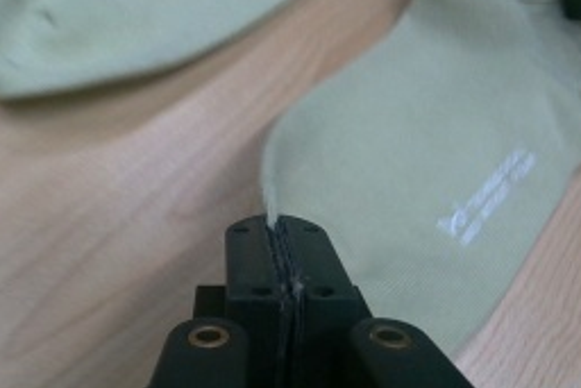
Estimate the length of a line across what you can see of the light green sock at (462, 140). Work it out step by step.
Physical span: about 7.7 cm
Opposite edges: (363, 55), (550, 214)
Span in pixels = sqrt((550 - 363)^2 + (214 - 55)^2) = 245 px
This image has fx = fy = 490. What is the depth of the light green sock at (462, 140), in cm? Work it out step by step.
Depth = focal length * physical span / span in pixels = 490 * 7.7 / 245 = 15.4 cm
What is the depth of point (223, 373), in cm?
6.5
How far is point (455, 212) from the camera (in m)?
0.134
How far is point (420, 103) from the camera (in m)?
0.157
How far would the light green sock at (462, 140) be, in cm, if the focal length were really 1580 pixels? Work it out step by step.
Depth = focal length * physical span / span in pixels = 1580 * 7.7 / 245 = 49.7 cm
